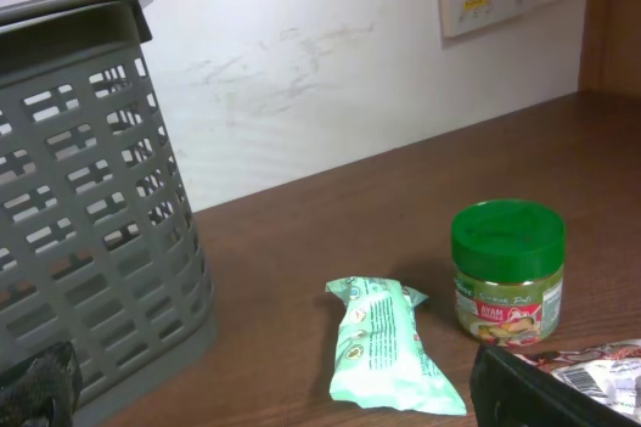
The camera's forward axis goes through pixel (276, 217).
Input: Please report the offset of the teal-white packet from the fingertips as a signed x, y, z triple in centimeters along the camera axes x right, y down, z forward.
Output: 7.0, 6.2, 14.7
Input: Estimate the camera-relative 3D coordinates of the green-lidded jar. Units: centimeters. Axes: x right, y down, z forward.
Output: 14.7, 1.3, 24.9
